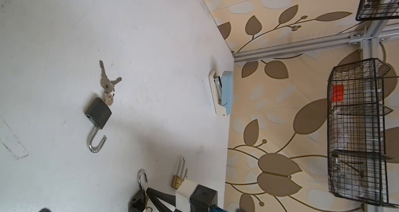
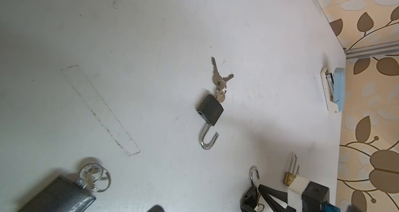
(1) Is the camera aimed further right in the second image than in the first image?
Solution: no
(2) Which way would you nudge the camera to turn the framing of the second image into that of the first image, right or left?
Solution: right
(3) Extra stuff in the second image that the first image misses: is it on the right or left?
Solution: left
